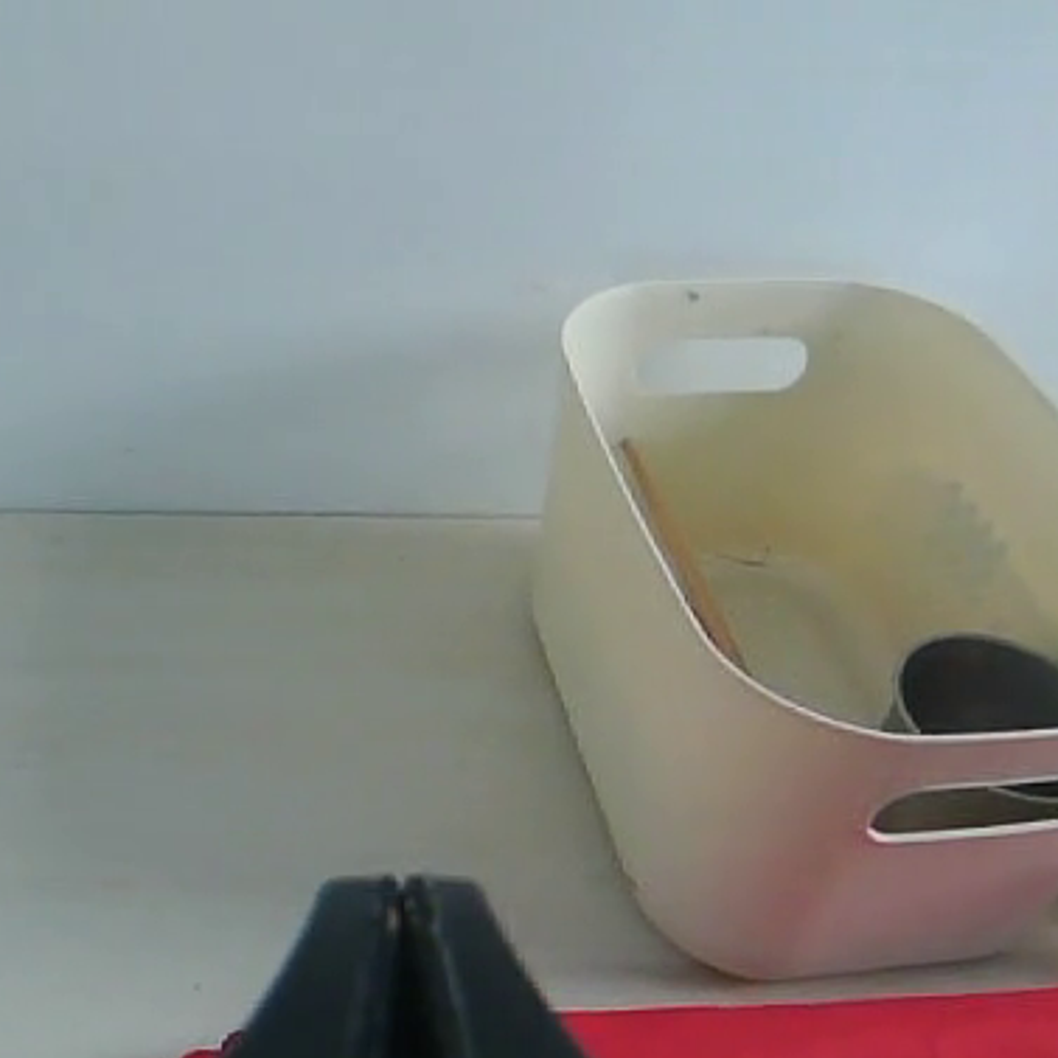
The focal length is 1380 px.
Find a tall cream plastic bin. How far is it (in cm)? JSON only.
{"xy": [899, 498], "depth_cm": 60.4}
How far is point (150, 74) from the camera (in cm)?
51.6
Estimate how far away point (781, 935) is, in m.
0.462
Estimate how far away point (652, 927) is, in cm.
50.4
